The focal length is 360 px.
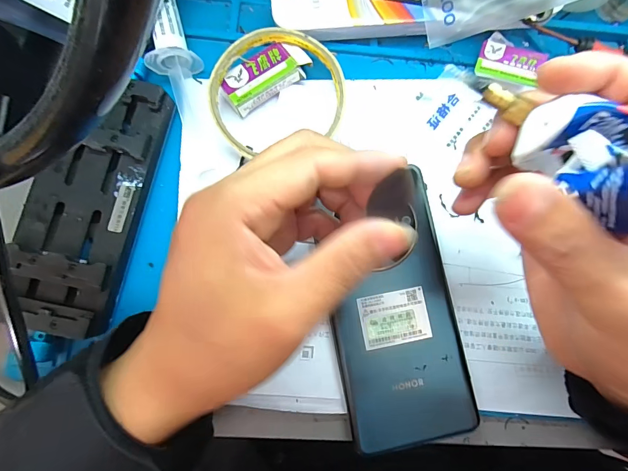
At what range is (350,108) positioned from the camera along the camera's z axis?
0.785 feet

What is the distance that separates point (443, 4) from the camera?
21.5cm

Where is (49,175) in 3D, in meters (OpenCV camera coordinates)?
(-0.154, -0.035, 0.224)

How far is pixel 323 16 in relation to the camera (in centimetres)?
22.6

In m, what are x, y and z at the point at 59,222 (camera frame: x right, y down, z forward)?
(-0.146, -0.008, 0.222)

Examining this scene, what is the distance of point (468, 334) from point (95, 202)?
23.9 centimetres

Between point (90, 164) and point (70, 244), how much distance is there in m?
0.05

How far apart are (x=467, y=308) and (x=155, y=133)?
8.76 inches

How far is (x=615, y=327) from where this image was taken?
0.12m

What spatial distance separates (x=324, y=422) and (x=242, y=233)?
5.84 inches

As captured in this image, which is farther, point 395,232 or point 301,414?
point 301,414

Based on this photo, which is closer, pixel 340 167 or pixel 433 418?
pixel 340 167

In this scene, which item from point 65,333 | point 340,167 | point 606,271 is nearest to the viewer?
point 606,271

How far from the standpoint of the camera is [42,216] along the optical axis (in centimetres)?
22.3

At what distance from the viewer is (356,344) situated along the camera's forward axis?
0.22 metres

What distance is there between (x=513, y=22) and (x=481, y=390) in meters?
0.23

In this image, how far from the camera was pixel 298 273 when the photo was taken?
13.7 centimetres

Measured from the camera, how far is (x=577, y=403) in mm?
178

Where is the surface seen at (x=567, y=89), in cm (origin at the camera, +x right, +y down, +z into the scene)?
(9.1, -5.2, 12.3)

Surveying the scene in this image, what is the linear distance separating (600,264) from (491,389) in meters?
0.14

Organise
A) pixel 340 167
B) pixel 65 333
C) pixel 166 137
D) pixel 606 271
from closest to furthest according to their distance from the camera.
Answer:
1. pixel 606 271
2. pixel 340 167
3. pixel 65 333
4. pixel 166 137

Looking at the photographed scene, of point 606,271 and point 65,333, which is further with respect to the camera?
point 65,333

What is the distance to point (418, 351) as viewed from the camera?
21.4cm
